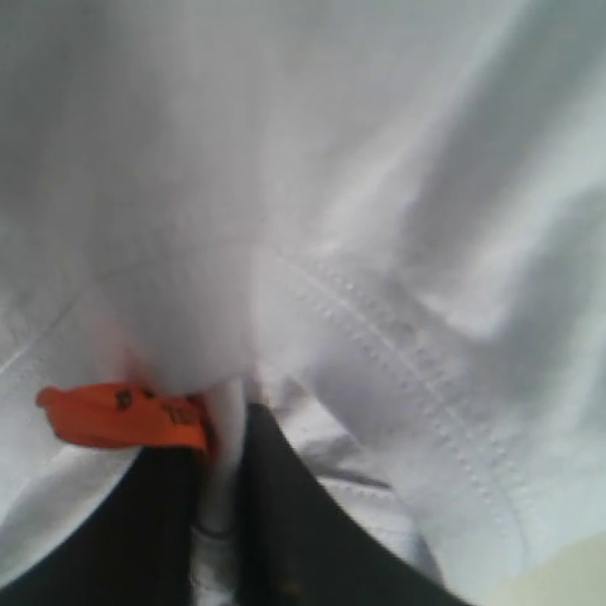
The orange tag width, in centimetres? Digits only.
1.1
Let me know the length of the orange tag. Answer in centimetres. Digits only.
2.9
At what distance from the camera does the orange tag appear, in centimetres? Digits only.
10.8
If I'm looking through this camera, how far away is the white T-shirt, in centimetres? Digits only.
11.1
